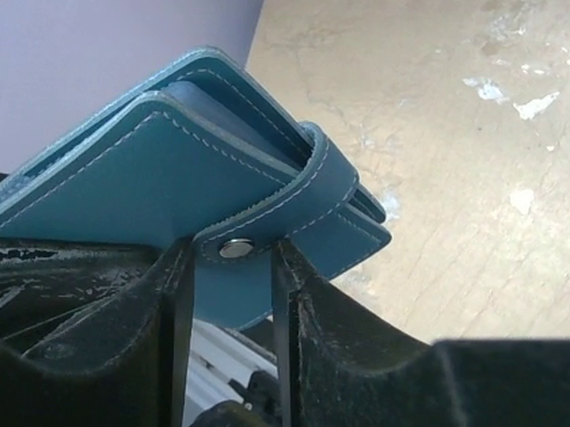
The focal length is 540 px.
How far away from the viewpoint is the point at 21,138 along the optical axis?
492 mm

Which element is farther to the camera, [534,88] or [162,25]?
[162,25]

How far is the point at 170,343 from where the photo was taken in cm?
9.3

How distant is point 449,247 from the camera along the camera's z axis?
443mm

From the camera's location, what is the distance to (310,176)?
5.17 inches

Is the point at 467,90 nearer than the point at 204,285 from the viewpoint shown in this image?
No

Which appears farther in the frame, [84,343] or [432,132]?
[432,132]

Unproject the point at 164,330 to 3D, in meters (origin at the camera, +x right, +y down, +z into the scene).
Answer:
(-0.020, 0.020, 0.090)

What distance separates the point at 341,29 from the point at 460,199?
21.7 centimetres

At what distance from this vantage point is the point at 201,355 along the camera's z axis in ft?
1.994

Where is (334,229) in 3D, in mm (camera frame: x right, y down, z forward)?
(14, 5, 159)

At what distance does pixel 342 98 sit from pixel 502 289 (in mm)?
230

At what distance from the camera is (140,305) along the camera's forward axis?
3.74 inches

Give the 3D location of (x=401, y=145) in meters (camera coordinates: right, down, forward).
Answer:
(0.102, -0.060, 0.481)

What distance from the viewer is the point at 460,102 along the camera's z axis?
0.450 metres

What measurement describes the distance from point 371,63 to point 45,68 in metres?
0.313

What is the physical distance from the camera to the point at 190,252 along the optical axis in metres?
0.133

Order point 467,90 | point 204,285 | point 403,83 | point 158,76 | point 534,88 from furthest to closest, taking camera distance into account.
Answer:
point 403,83, point 467,90, point 534,88, point 204,285, point 158,76

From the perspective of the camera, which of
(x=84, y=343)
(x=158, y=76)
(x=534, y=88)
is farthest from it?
(x=534, y=88)

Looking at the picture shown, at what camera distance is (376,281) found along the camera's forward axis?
48.1 cm

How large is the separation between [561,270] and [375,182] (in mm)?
166

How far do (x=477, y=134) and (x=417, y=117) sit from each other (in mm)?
56

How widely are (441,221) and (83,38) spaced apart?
37.9 cm
